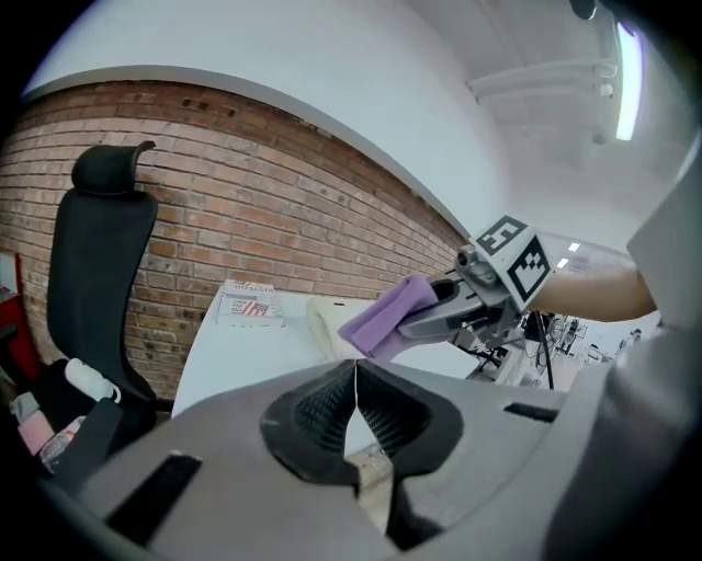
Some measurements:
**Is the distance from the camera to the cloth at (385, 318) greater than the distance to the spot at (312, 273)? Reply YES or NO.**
NO

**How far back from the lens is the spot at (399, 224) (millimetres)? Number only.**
919

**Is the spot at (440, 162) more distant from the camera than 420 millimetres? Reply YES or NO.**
YES

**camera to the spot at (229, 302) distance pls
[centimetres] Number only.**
36.3

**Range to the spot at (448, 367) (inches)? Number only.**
16.4

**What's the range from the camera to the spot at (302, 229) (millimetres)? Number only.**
641

